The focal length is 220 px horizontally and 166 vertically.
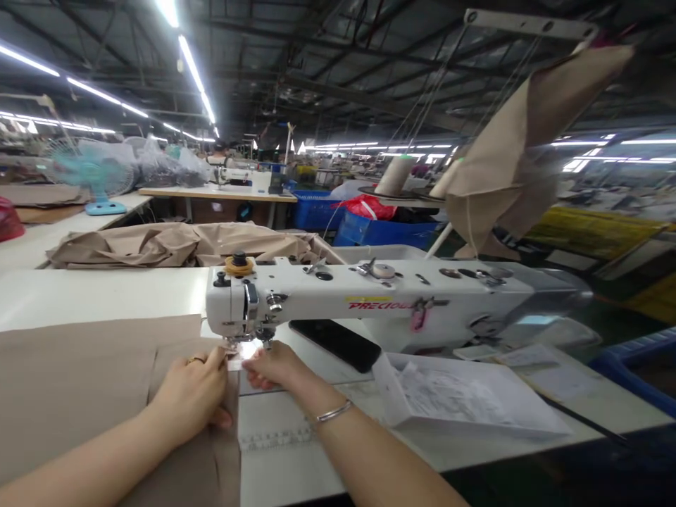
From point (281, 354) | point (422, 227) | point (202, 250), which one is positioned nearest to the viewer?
point (281, 354)

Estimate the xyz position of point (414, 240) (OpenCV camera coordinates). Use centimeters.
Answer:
(50.7, -12.1, 181.8)

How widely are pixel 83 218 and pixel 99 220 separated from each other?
0.08m

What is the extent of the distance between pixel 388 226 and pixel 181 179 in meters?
1.62

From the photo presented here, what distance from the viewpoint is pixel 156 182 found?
1277mm

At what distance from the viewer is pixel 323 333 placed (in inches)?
32.30

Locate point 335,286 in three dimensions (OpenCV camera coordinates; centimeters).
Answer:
(-0.5, 5.3, 28.4)

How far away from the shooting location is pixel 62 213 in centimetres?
72.5

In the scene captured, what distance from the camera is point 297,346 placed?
0.39 meters

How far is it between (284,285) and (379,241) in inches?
60.60

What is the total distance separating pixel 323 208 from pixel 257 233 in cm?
130.2

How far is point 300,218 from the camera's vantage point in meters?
1.94

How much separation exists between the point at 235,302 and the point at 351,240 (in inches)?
60.72

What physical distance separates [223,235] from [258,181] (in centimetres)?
124.1

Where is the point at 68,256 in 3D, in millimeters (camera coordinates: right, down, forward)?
(-679, 11, 385)

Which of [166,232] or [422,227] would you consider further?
[422,227]

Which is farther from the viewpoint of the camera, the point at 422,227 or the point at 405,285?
the point at 422,227

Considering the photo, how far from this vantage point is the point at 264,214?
2.02 metres

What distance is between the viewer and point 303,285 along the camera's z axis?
265mm

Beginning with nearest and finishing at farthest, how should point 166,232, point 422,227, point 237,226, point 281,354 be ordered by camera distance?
point 281,354, point 166,232, point 237,226, point 422,227

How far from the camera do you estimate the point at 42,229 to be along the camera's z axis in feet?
1.83

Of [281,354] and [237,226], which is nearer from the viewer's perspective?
[281,354]

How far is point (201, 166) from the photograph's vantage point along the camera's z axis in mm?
1470
